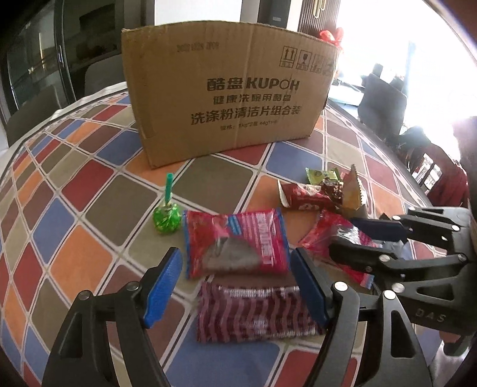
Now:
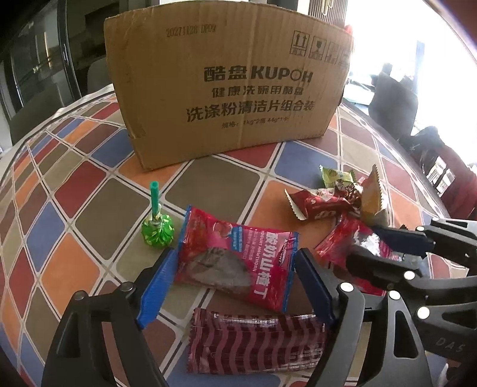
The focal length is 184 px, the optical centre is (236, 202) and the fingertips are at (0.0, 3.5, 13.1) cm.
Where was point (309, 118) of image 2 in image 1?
[296, 121]
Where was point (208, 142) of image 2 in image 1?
[208, 142]
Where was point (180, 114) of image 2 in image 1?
[186, 118]
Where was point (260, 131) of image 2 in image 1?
[253, 133]
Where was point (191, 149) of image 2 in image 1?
[193, 149]
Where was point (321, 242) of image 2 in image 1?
[306, 236]
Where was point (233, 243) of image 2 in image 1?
[233, 229]
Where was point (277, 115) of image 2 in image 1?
[267, 118]
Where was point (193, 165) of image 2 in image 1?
[194, 163]
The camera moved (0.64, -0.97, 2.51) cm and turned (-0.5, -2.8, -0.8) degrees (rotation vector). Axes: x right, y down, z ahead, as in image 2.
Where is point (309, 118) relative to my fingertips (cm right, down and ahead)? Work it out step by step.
Same point in image 1: (296, 121)
Lens distortion: too large to triangulate
Depth: about 18.3 cm
Right of the camera: about 8.4 cm
Down from the camera: about -9.6 cm
Offset = (right, down, depth) - fingertips = (8.4, -9.6, 18.3) - (0.0, 3.5, 13.1) = (8.4, -13.1, 5.2) cm
Between the fingers? no
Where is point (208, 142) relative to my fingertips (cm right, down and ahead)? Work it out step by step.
Same point in image 1: (208, 142)
Lens distortion: small
With the camera's turn undone = (208, 142) rotated by (0.5, 2.8, 0.8) degrees = (218, 140)
Parallax in x = 218 - 208 = 10 px
Pixels from centre = 218 - 236 = -18 px
Depth = (focal length * move right - pixels from centre * move ahead) / parallax = (184 * 0.64 - (-18) * 2.51) / 10 = (117.76 - (-45.18)) / 10 = 162.94 / 10 = 16.3 cm
Right of the camera: about -2.5 cm
Down from the camera: about -5.6 cm
Offset = (right, down, depth) - fingertips = (-2.5, -5.6, 16.3) - (0.0, 3.5, 13.1) = (-2.5, -9.1, 3.2) cm
Between the fingers? no
